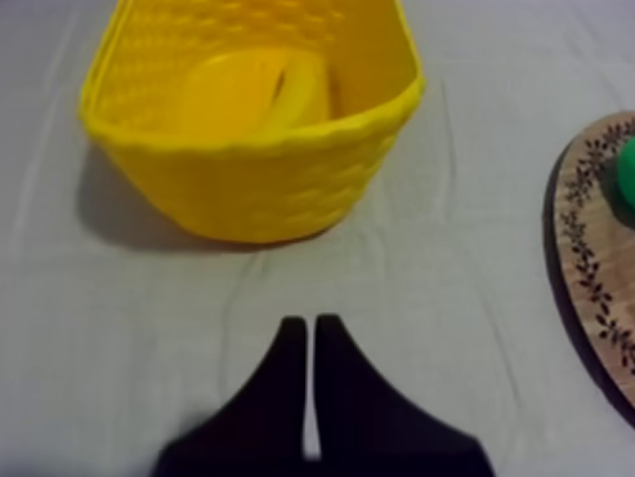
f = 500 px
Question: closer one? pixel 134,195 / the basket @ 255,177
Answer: the basket @ 255,177

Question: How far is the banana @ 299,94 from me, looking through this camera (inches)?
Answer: 15.6 in

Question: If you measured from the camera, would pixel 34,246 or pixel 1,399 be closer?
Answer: pixel 1,399

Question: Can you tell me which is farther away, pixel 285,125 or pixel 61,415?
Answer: pixel 285,125

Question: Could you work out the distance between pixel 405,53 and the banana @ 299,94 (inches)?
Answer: 5.3 in

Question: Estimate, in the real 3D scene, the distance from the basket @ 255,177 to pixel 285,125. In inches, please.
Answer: 4.8 in

